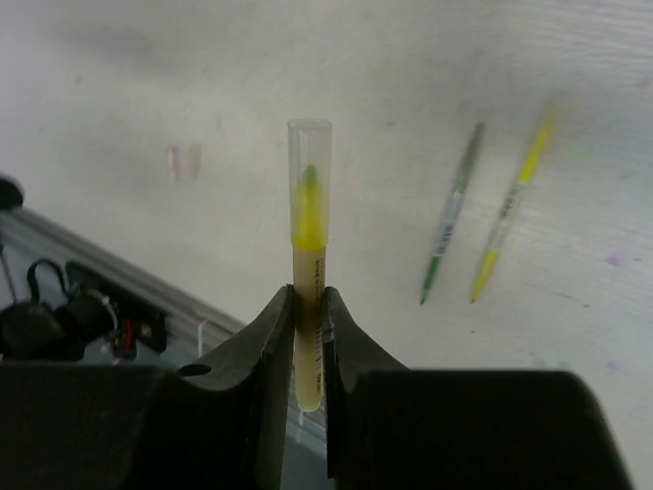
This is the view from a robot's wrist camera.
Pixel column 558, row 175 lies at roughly 236 mm from the camera.
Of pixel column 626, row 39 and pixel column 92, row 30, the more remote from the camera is pixel column 92, row 30.
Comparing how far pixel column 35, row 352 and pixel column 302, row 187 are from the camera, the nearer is pixel column 302, row 187.
